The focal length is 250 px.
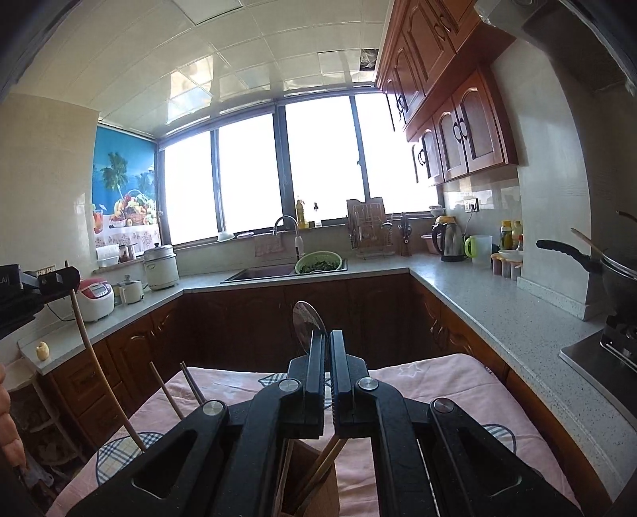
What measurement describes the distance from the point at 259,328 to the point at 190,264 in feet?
3.552

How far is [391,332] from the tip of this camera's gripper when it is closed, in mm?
1406

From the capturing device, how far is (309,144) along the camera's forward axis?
1.929 m

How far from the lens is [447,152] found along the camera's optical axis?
1.170 metres

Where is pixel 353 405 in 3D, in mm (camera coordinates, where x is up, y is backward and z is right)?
(-44, -72, 10)

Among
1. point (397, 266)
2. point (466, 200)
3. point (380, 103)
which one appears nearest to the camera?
point (397, 266)

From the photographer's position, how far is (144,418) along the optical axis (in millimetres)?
358

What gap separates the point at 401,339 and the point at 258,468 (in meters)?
1.519

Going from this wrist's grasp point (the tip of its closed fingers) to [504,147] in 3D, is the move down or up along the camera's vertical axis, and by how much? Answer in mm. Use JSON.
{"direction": "up", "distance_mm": 495}

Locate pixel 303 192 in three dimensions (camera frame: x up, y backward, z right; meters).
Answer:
(0.683, -2.015, -0.169)

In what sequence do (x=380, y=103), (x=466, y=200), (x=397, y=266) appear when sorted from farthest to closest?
(x=380, y=103) > (x=466, y=200) > (x=397, y=266)

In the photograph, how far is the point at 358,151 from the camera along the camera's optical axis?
1920 mm

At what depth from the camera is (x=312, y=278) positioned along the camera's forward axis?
4.534 feet

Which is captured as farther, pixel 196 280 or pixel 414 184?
pixel 414 184

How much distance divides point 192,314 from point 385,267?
132.0 cm

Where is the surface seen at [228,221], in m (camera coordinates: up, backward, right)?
(0.465, -2.088, -0.867)

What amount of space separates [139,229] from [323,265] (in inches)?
65.24

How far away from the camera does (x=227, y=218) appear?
6.834ft

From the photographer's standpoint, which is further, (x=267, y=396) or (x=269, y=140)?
(x=269, y=140)

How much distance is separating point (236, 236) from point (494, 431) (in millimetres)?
2136

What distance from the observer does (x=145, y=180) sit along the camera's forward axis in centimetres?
171.2

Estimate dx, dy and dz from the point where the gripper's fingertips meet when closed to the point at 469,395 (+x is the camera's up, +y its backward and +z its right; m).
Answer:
(-0.195, -0.231, 0.274)

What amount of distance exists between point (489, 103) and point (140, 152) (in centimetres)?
256.5

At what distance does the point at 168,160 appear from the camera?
1935 millimetres

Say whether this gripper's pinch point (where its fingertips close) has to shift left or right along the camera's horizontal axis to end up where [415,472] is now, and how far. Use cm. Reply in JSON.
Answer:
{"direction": "right", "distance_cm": 2.0}

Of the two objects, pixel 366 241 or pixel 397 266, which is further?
pixel 366 241

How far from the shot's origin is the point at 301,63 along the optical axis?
127.5 centimetres
